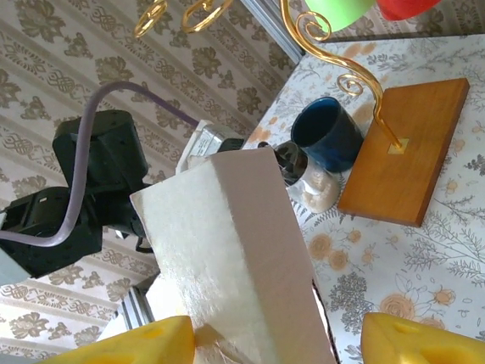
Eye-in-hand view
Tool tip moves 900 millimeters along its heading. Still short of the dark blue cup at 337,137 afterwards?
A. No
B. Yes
A.
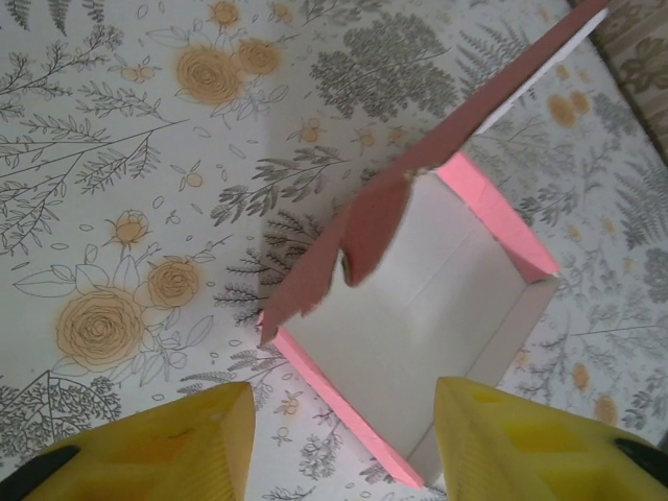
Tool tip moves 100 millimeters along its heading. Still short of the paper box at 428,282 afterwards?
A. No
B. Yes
B.
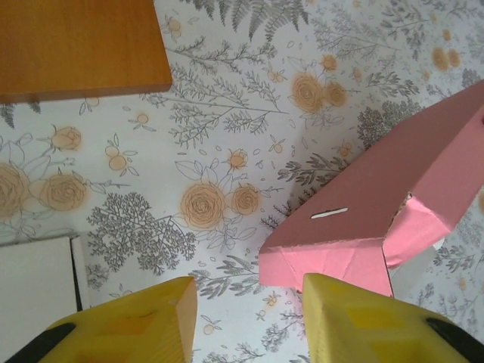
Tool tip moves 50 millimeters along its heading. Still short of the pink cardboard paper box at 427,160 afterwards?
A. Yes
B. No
A.
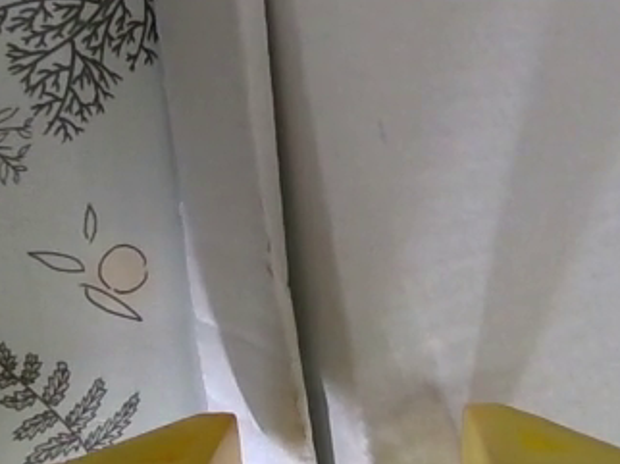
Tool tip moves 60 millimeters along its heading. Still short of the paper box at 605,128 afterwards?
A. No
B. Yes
A.
